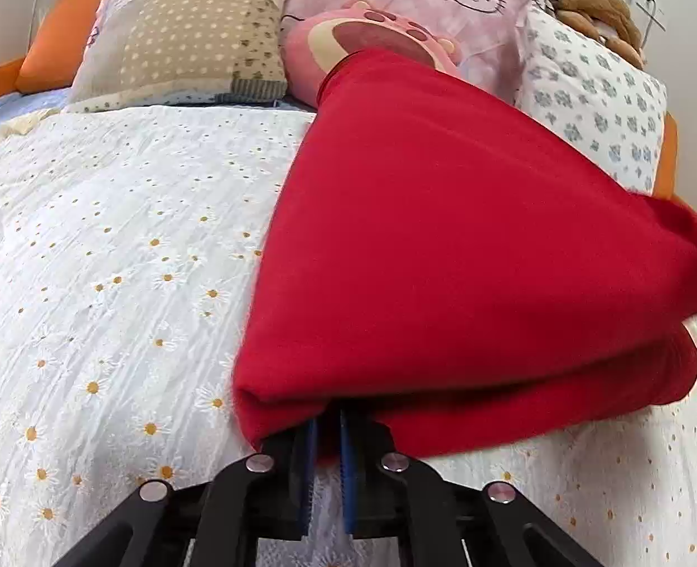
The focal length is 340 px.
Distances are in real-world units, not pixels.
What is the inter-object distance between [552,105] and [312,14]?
1.672ft

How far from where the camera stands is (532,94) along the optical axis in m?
0.528

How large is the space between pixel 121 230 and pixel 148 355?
103 mm

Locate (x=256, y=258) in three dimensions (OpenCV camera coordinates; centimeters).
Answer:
(-5.0, -1.4, 18.4)

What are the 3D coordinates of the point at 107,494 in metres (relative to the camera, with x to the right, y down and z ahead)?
(-0.082, 0.071, 0.078)

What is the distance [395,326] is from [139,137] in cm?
38.8

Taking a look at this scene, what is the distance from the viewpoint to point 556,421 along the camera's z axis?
0.411 feet

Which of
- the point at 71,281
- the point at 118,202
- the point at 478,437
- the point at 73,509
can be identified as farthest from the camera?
the point at 118,202

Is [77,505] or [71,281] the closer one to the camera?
[77,505]

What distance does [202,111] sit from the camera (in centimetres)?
38.9

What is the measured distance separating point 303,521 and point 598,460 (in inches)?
6.60

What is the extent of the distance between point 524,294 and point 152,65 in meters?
0.587

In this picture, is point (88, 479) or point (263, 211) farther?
point (263, 211)

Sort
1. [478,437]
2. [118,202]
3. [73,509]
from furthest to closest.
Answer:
[118,202], [478,437], [73,509]

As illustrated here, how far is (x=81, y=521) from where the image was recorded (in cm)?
6.7

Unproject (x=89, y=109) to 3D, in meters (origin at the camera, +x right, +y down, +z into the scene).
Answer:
(-0.429, -0.308, 0.399)

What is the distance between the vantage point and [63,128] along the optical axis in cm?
32.9

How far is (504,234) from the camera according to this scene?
12.0 centimetres

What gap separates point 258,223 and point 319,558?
0.185 meters

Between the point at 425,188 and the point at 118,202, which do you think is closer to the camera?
the point at 425,188

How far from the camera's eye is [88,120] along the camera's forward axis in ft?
1.161

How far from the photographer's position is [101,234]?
0.173m

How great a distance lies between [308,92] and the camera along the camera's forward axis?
0.515 meters
